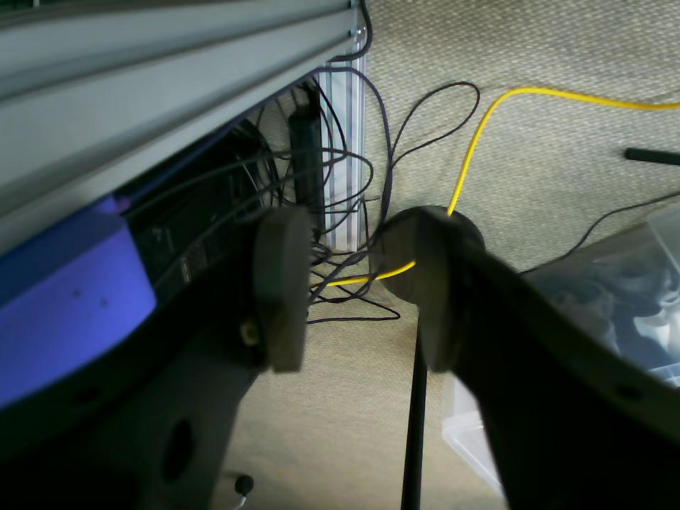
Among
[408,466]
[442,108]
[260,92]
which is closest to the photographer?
[260,92]

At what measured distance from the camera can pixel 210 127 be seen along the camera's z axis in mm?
222

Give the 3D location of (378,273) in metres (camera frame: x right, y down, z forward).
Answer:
(0.076, 0.036, 0.748)

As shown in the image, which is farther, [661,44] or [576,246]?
[576,246]

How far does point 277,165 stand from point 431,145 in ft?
0.838

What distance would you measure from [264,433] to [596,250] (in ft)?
3.739

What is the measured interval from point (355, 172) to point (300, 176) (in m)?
0.089

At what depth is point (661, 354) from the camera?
49.6 cm

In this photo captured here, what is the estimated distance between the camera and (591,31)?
0.483 meters

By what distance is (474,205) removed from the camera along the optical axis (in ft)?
2.137

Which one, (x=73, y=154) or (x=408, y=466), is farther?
(x=408, y=466)

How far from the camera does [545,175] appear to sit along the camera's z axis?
23.45 inches

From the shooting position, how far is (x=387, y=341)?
0.920 m

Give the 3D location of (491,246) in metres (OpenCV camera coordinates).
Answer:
(0.273, -0.015, 0.687)

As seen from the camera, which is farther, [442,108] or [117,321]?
[442,108]

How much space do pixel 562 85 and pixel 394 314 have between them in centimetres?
53.5

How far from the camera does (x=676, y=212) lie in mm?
562

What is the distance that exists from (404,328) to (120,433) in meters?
0.854

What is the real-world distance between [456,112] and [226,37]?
0.434m

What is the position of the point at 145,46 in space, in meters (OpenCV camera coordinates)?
(-0.084, -0.091, 0.173)

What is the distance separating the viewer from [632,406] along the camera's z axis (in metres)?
0.049

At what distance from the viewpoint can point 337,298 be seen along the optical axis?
867 millimetres

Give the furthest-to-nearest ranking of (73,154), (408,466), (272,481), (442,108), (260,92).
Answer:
(272,481) → (442,108) → (408,466) → (260,92) → (73,154)
